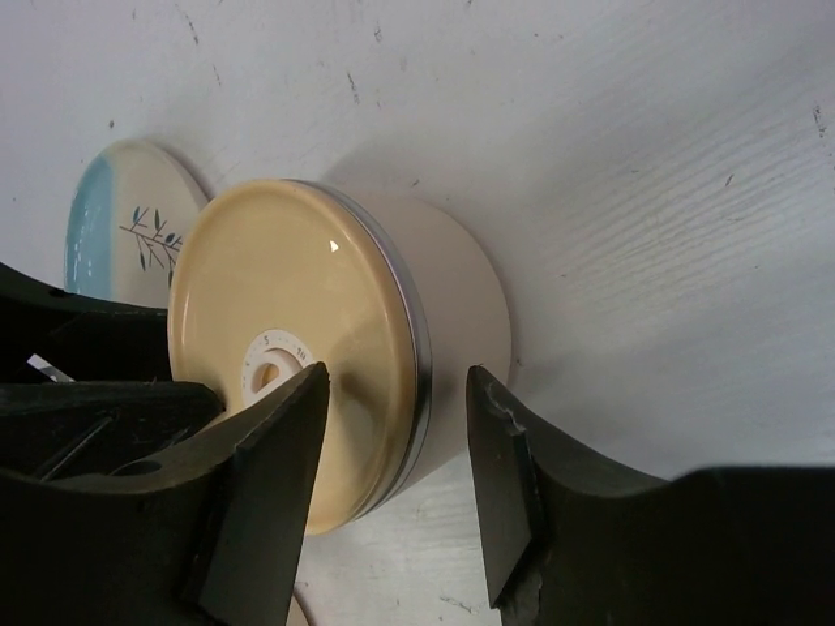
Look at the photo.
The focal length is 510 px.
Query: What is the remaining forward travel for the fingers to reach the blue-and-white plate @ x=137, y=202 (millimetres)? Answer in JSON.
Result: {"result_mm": 184}
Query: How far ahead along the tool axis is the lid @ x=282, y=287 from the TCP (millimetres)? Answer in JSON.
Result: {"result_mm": 24}
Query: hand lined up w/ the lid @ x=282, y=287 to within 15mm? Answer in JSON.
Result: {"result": false}
